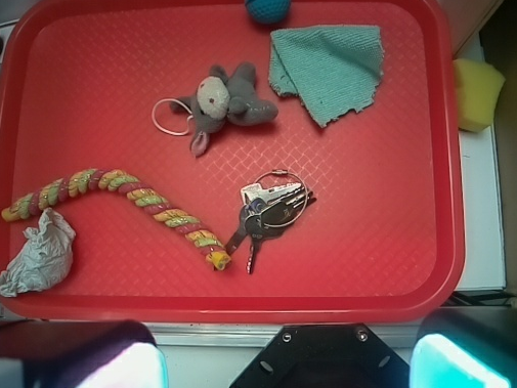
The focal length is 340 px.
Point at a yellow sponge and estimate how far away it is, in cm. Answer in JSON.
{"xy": [477, 93], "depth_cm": 27.9}
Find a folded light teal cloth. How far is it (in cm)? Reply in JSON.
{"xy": [329, 67], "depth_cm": 29.3}
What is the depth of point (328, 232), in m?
0.290
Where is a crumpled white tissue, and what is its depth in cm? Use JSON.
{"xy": [38, 261], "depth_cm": 27.4}
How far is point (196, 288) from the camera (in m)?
0.290
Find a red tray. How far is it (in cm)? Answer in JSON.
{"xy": [417, 175], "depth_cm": 29.2}
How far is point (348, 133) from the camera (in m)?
0.297
